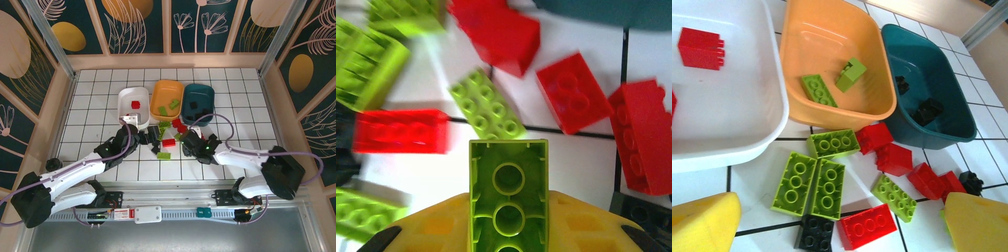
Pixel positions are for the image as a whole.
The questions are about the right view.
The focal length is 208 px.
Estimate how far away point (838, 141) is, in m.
0.27
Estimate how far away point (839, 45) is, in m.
0.40
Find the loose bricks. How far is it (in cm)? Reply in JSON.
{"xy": [828, 185], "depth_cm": 23.9}
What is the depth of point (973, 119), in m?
0.35
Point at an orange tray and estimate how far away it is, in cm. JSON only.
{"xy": [825, 43], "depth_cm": 38.7}
